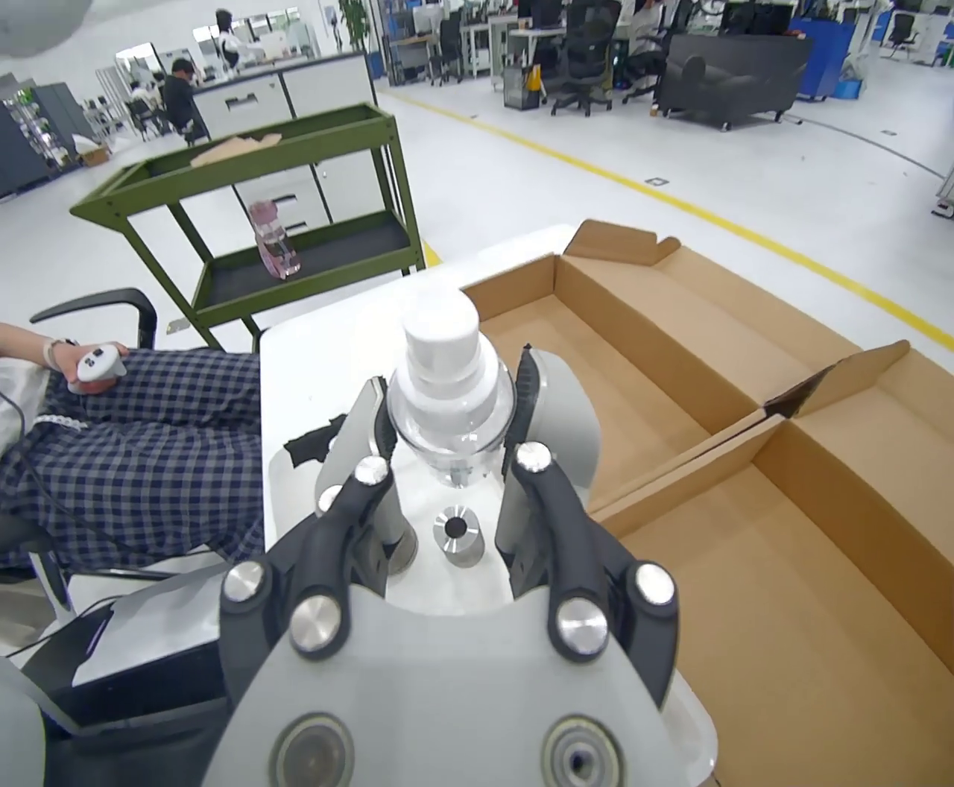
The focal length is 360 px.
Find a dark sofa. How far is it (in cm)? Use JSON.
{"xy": [738, 68], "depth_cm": 204.6}
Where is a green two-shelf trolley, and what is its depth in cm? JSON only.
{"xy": [314, 250], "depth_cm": 115.3}
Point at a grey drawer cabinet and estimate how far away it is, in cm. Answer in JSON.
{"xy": [299, 89], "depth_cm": 136.3}
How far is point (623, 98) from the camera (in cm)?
319.6
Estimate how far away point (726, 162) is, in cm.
200.7
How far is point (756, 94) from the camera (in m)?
2.122
